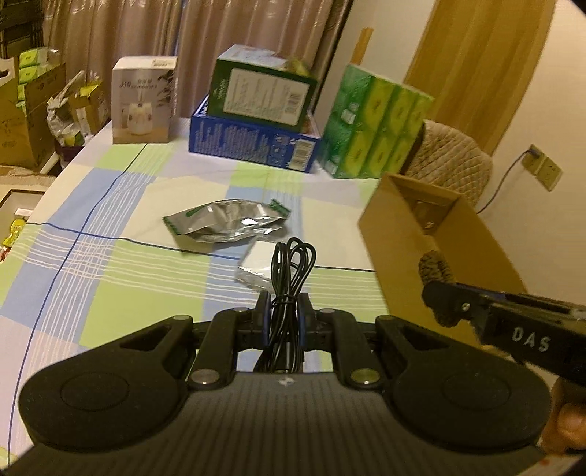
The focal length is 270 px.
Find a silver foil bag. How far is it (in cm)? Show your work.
Pixel: (224, 220)
Edge pixels: (224, 200), (231, 241)
Apparent size = √((231 - 224)² + (241 - 200)²) = 42 px
Physical size ≈ 6.3 cm
Depth = focal length × physical size / apparent size = 270 × 6.3 / 42 = 40.5 cm
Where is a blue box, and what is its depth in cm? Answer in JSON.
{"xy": [212, 136], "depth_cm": 53.3}
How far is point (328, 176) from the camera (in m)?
0.63
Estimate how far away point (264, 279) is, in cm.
34.4
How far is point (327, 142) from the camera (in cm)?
62.5
